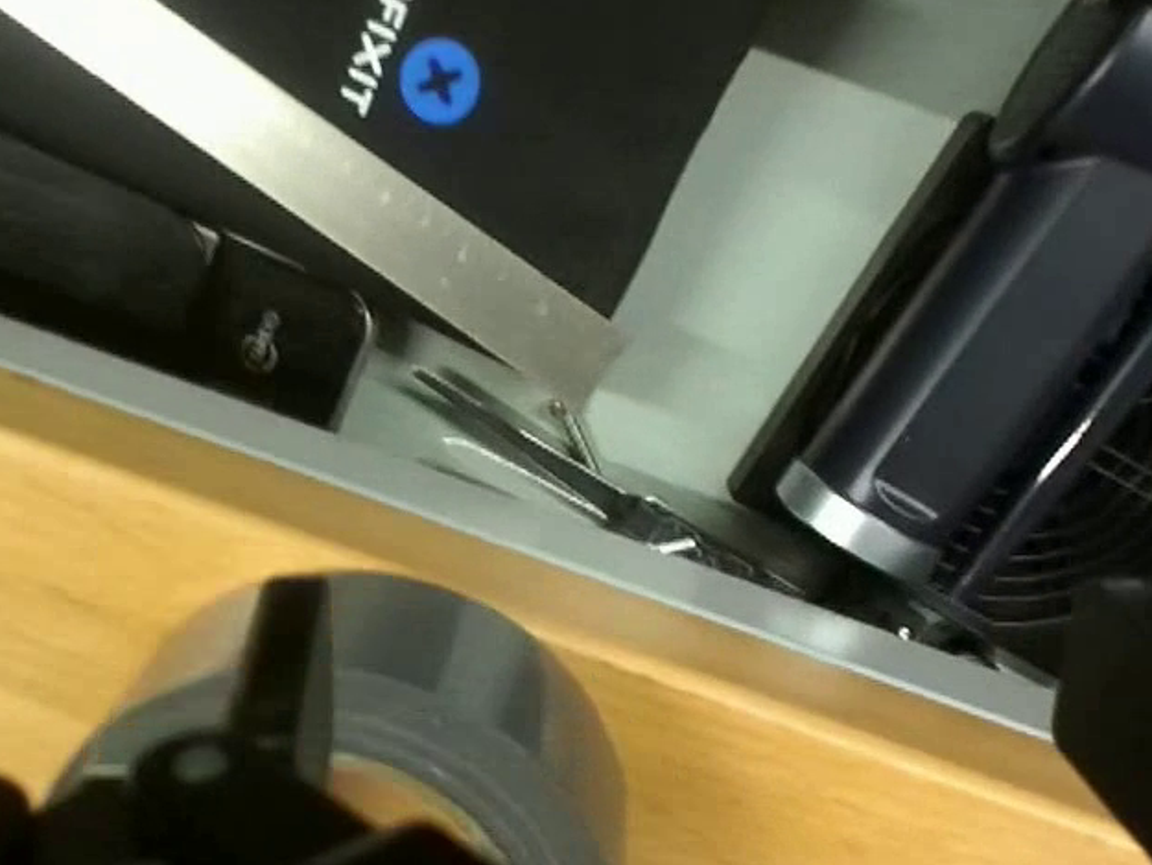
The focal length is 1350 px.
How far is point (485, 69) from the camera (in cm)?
36.1
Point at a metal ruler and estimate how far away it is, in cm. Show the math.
Position in the image: (268, 115)
Edge pixels: (211, 156), (266, 78)
Apparent span = √((266 - 211)² + (156 - 78)²) = 95 px
Real span ≈ 2.6 cm
Distance from the camera = focal length × real span / apparent span = 1350 × 2.6 / 95 = 36.9 cm
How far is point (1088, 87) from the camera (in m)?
0.333
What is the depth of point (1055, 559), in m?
0.405
